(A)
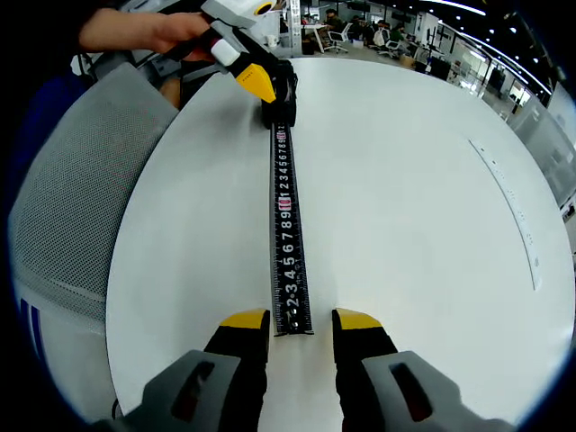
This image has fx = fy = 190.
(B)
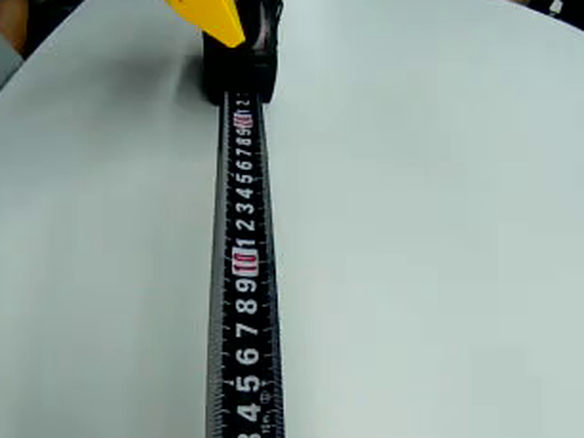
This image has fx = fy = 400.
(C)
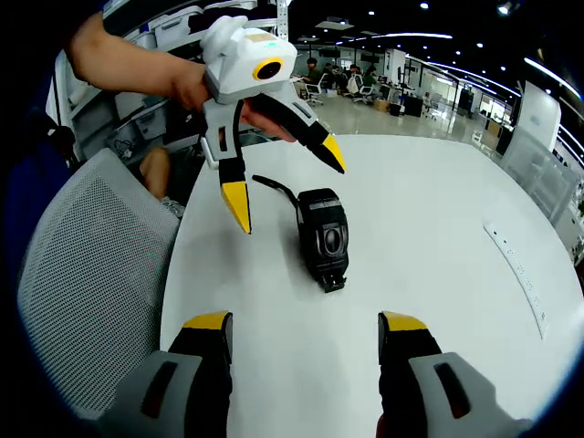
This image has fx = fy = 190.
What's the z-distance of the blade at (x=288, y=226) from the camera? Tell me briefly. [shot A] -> Maybe 14.6 cm.
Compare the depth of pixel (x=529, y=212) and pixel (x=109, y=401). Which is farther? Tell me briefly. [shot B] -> It's pixel (x=529, y=212).
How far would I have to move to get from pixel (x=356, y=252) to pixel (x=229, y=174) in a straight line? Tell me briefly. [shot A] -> Just about 15.0 cm.
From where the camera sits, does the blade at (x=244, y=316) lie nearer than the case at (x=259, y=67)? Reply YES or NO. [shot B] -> YES.
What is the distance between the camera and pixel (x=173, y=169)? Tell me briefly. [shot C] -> It's roughly 81.5 cm from the lens.
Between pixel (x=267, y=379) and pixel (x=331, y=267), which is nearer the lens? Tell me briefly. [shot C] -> I'd say pixel (x=267, y=379).
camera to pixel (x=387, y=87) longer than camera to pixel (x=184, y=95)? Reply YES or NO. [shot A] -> NO.
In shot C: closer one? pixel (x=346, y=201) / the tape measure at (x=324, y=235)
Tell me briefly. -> The tape measure at (x=324, y=235) is closer to the camera.
